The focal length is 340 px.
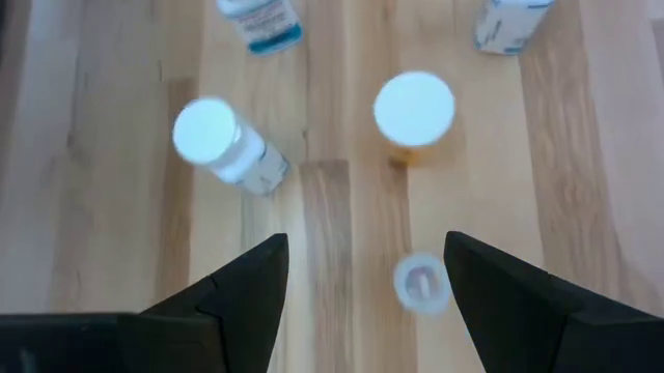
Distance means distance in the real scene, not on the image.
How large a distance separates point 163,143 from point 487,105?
0.882ft

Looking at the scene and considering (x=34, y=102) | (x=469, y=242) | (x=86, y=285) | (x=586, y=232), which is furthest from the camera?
(x=34, y=102)

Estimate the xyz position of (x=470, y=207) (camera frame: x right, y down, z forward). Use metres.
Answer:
(0.097, 0.013, 0.241)

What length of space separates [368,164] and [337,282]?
0.302ft

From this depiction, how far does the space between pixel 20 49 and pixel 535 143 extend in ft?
1.61

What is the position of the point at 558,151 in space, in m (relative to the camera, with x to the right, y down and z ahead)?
(0.159, -0.027, 0.237)

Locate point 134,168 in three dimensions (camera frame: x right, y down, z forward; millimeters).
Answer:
(-177, -19, 294)

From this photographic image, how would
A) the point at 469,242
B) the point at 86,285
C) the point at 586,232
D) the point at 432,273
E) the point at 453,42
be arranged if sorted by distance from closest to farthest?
1. the point at 469,242
2. the point at 432,273
3. the point at 586,232
4. the point at 453,42
5. the point at 86,285

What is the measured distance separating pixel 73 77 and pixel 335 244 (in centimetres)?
30.4

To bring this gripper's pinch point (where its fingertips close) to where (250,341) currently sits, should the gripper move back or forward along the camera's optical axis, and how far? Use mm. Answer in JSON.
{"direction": "back", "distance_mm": 36}

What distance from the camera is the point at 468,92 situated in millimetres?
255

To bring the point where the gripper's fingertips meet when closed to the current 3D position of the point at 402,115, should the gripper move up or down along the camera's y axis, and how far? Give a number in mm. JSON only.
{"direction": "up", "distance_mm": 62}

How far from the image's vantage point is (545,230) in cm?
23.0

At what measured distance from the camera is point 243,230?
26.7 centimetres

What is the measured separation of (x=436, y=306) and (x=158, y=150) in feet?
0.84

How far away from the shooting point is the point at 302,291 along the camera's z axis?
0.825ft

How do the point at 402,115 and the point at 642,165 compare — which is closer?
the point at 402,115

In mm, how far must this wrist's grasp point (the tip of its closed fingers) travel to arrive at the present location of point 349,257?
144

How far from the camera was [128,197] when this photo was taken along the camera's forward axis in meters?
0.29

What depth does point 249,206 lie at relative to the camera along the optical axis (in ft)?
0.89

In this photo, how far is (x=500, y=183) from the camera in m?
0.24

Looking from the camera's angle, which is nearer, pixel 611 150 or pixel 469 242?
pixel 469 242

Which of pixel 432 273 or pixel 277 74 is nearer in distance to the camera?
pixel 432 273

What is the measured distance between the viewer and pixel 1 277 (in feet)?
0.98

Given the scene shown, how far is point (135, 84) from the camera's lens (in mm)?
309

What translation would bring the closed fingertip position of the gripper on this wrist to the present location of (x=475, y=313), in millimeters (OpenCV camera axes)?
(26, 13, -23)

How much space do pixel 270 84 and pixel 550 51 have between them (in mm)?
220
